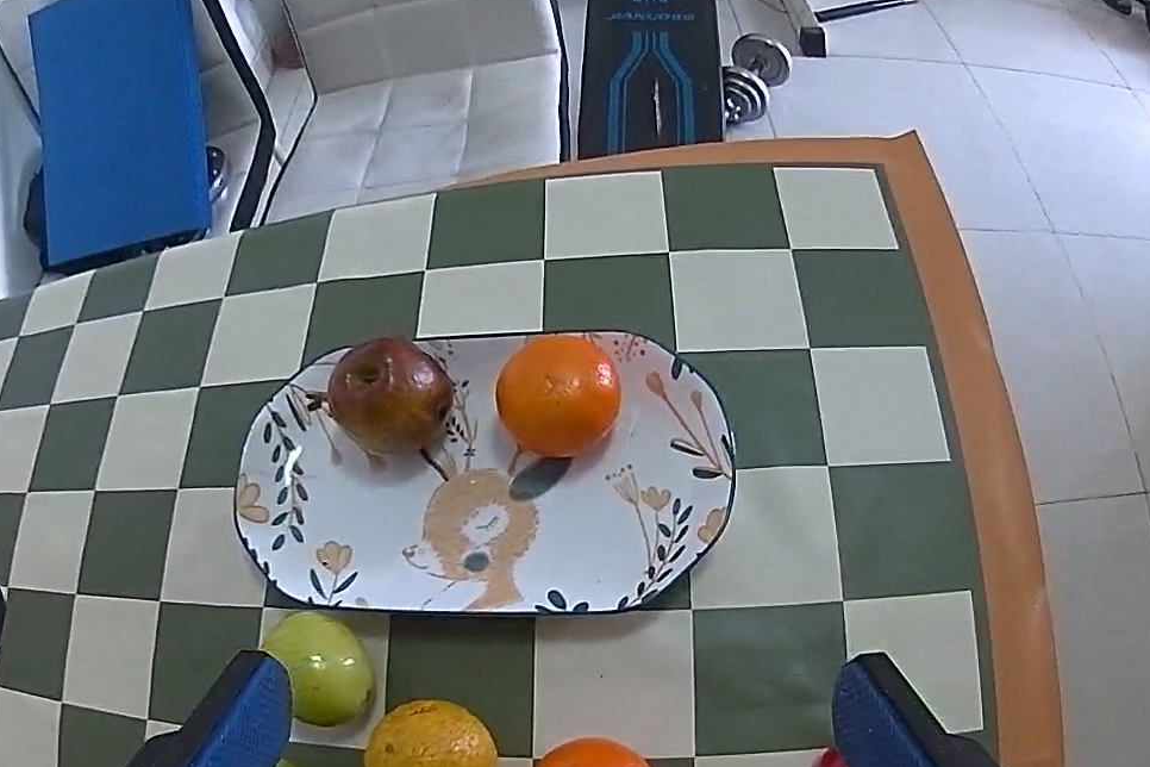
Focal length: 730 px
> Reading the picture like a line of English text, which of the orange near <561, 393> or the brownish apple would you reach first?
The brownish apple.
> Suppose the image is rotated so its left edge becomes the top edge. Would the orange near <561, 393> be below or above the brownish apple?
Below.
